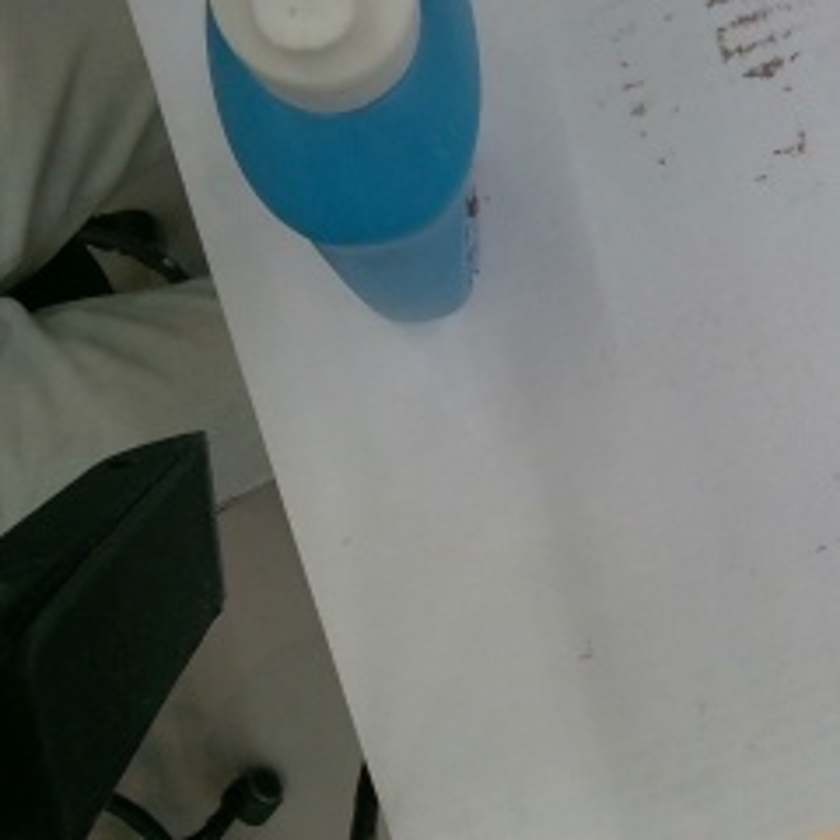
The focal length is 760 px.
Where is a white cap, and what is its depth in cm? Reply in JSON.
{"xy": [327, 50], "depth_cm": 11.4}
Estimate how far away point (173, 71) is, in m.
0.305
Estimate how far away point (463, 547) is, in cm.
31.4
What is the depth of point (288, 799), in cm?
96.6
